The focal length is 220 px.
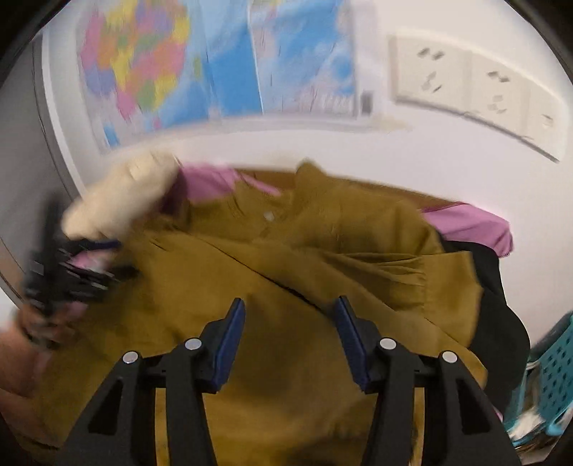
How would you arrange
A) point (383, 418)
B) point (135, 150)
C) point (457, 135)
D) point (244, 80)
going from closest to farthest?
point (383, 418)
point (457, 135)
point (244, 80)
point (135, 150)

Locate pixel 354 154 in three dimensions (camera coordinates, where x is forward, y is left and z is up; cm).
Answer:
(28.4, -9.6, 12.8)

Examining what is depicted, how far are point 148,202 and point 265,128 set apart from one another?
0.856ft

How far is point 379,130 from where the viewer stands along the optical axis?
0.24m

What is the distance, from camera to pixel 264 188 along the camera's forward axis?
0.36 m

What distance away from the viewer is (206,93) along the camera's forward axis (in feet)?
0.96

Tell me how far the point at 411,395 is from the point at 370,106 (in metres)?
0.29

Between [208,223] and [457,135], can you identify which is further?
[208,223]

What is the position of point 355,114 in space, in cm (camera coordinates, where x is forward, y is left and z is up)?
(24.3, -9.0, 17.2)

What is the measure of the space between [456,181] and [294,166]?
0.25 meters

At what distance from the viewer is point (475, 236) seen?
24.8cm

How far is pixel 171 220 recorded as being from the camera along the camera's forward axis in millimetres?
322

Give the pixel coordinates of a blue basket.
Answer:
[558,376]

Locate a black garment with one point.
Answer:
(501, 322)

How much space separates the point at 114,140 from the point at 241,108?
507 mm

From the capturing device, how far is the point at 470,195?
231 millimetres

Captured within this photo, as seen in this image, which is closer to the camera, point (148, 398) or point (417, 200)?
point (148, 398)

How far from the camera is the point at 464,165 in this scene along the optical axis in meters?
0.21

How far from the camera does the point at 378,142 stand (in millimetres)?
256
